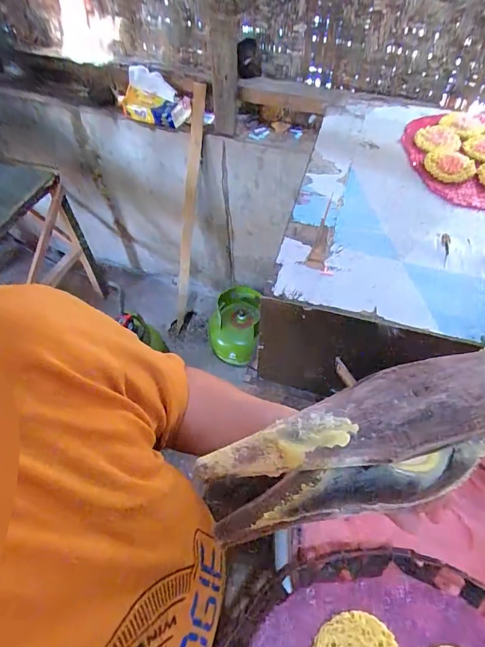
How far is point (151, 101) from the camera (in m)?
1.088
